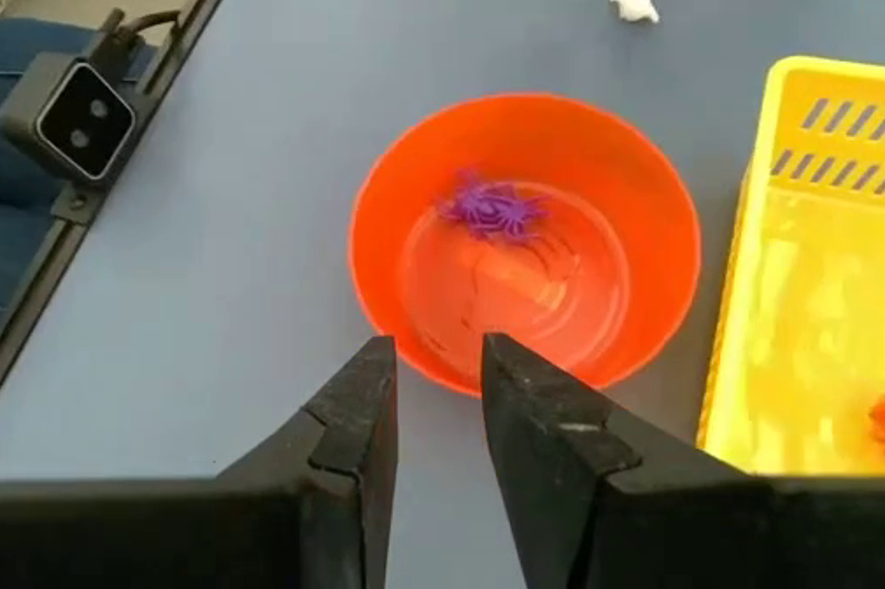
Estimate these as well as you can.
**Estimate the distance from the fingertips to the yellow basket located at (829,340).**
0.179 meters

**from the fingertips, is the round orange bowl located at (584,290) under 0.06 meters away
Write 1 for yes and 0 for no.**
0

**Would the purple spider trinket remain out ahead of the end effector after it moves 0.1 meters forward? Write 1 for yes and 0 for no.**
1

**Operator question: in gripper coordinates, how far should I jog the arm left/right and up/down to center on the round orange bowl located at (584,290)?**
right: 0.071 meters and down: 0.030 meters

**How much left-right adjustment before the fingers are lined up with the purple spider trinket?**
right: 0.034 meters

